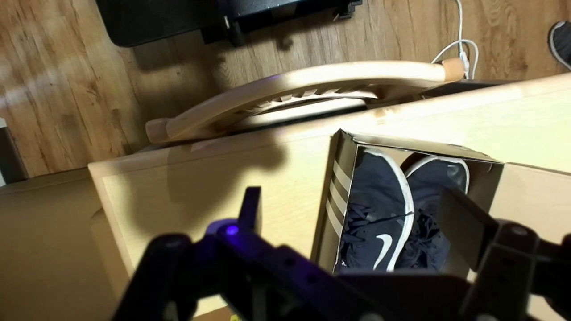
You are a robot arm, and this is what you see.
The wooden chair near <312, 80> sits 17.8 in from the camera.
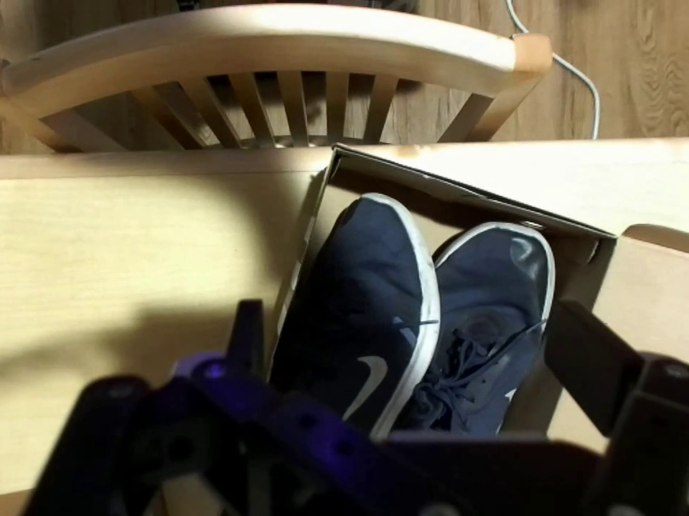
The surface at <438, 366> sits 17.5 in from the camera.
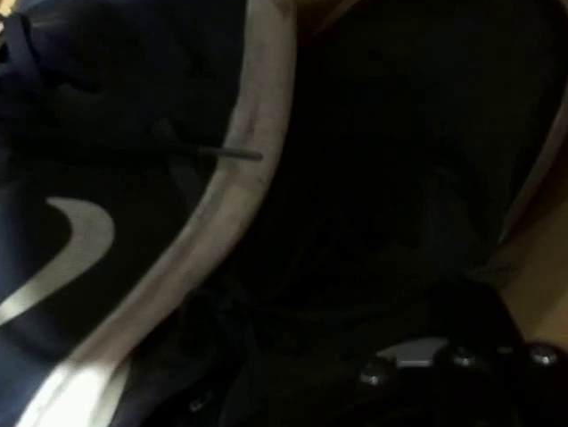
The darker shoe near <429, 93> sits 8.9 in from the camera.
